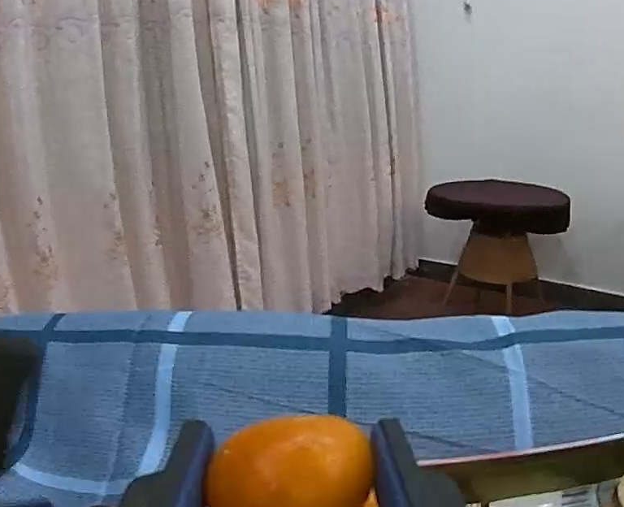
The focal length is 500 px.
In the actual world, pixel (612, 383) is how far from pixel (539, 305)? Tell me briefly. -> Close to 207.8 centimeters.
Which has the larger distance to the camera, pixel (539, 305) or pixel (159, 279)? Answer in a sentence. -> Pixel (539, 305) is further away.
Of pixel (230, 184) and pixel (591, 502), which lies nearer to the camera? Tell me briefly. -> Pixel (591, 502), by the look of it.
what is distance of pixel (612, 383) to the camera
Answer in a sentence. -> It's roughly 25.2 centimeters from the lens.
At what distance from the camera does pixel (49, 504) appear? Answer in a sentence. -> I'd estimate 22.6 centimeters.
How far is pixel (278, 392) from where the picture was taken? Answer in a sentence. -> It's about 28.0 centimeters away.
